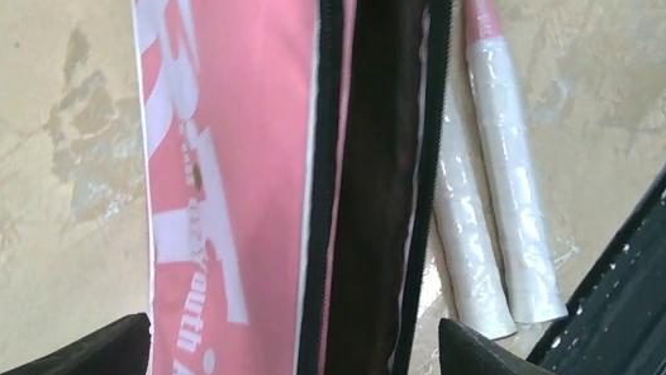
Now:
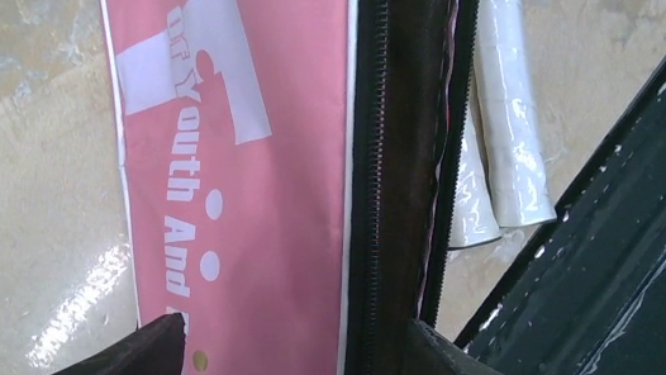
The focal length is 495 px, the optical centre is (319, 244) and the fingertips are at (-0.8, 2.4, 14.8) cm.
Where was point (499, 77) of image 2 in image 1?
[509, 193]
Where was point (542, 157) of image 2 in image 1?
[552, 260]
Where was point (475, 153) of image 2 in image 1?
[491, 259]
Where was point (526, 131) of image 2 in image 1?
[535, 239]
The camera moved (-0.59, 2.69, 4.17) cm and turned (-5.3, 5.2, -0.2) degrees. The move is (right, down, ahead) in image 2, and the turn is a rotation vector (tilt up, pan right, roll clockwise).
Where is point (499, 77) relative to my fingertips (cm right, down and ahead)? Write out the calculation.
In image 1: (509, 193)
Lens distortion: small
Corrected for the turn = (509, 193) rotated by (5.3, -5.2, 0.2) degrees = (461, 149)
Parallax in y = 149 - 77 = 72 px
Pixels from centre = 149 - 244 = -95 px
Depth = (focal length * move down - pixels from centre * move ahead) / parallax = (495 * 2.69 - (-95) * 4.17) / 72 = (1331.55 - (-396.15)) / 72 = 1727.7 / 72 = 24.0 cm
Right of the camera = (x - centre x) * depth / focal length = (499 - 319) * 24.0 / 495 = 8.7 cm
Down from the camera = (y - centre y) * depth / focal length = (77 - 244) * 24.0 / 495 = -8.1 cm
From the fingertips = (right, down, depth) - fingertips = (8.7, -8.1, 24.0) - (-0.8, 2.4, 14.8) = (9.5, -10.5, 9.2) cm
Between the fingers? no
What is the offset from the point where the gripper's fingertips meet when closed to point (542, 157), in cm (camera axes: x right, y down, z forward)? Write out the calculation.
In image 1: (552, 260)
Lens distortion: small
Corrected for the turn = (552, 260) rotated by (5.3, -5.2, 0.2) degrees = (499, 215)
Parallax in y = 215 - 157 = 58 px
Pixels from centre = 215 - 244 = -29 px
Depth = (focal length * move down - pixels from centre * move ahead) / parallax = (495 * 2.69 - (-29) * 4.17) / 58 = (1331.55 - (-120.93)) / 58 = 1452.48 / 58 = 25.0 cm
Right of the camera = (x - centre x) * depth / focal length = (542 - 319) * 25.0 / 495 = 11.3 cm
Down from the camera = (y - centre y) * depth / focal length = (157 - 244) * 25.0 / 495 = -4.4 cm
From the fingertips = (right, down, depth) - fingertips = (11.3, -4.4, 25.0) - (-0.8, 2.4, 14.8) = (12.1, -6.8, 10.2) cm
Between the fingers? no
